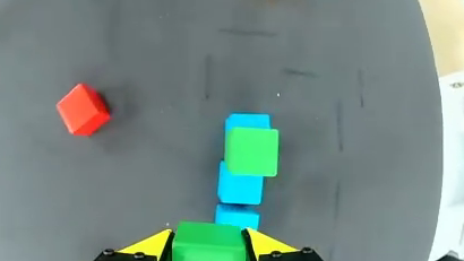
Prompt: What horizontal direction, left or right, takes the red cube at (82, 109) to the green cube at (250, 147) in this picture?
Response: Right

Prompt: If the gripper fingers can only open to 80 mm, is the green cube at (250, 147) narrow enough to fit between them?
Response: Yes

